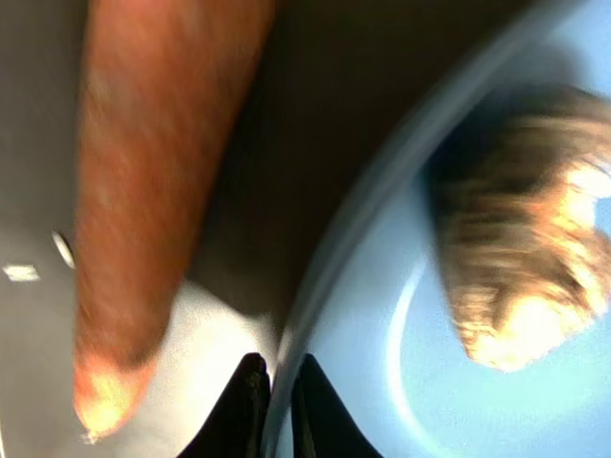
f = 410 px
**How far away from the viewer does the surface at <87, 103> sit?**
Its depth is about 66 millimetres.

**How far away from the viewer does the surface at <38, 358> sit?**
Its depth is about 98 millimetres.

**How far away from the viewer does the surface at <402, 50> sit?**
Its depth is about 89 millimetres.

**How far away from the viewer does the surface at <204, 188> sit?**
Its depth is about 78 millimetres.

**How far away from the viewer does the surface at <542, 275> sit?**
Its depth is about 91 millimetres.

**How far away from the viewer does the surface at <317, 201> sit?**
Its depth is about 99 millimetres.

